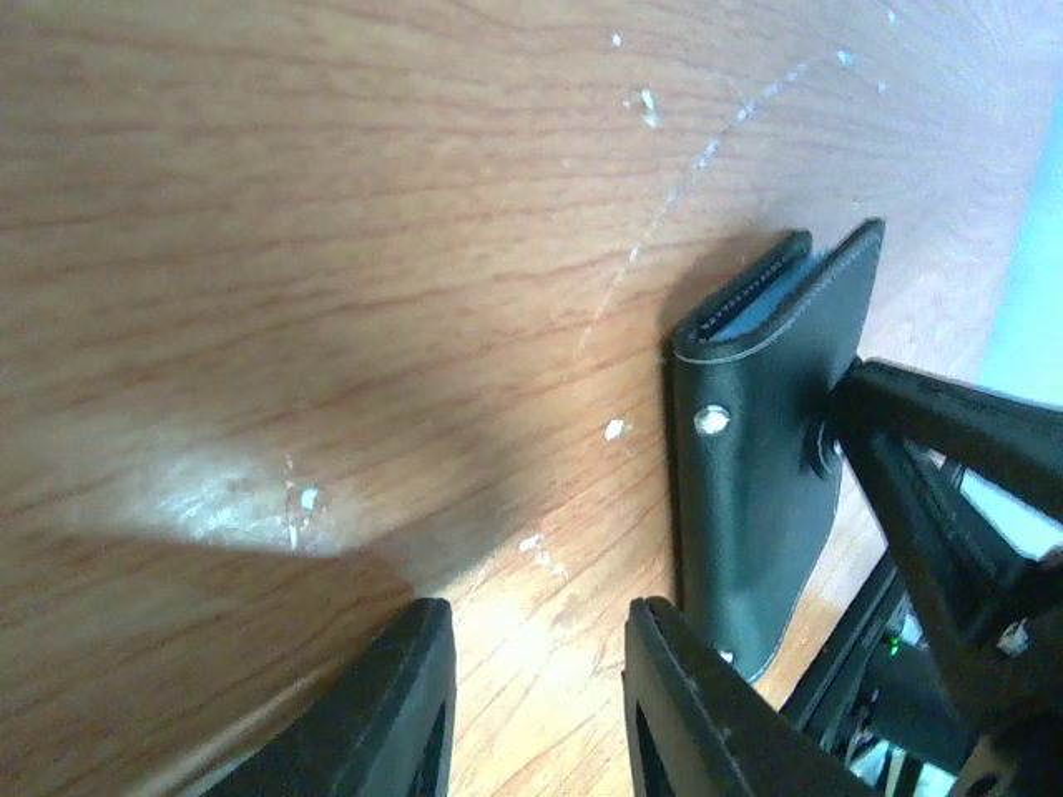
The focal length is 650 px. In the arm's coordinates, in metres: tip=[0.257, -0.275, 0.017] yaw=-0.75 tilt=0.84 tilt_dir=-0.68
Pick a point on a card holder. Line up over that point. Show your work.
Card holder: pixel (761, 352)
Going straight down, the gripper lands at: (473, 599)
Offset right in the image ≈ 0.062 m
Offset up in the image ≈ 0.030 m
Image right, in the arm's axes = (cos(yaw), sin(yaw)) = (cos(-0.75), sin(-0.75)) = (0.732, -0.682)
Image up, in the arm's axes = (-sin(yaw), cos(yaw)) = (0.682, 0.732)
Move = offset right · image right + offset up · image up = 0.062 · (0.732, -0.682) + 0.030 · (0.682, 0.732) = (0.066, -0.020) m
Goal = tip + move = (0.257, -0.275) + (0.066, -0.020) = (0.323, -0.295) m
Distance to move = √(0.066² + (-0.020)²) = 0.069 m
Lined up already (within 0.02 m)? 0.069 ≥ 0.02, so no
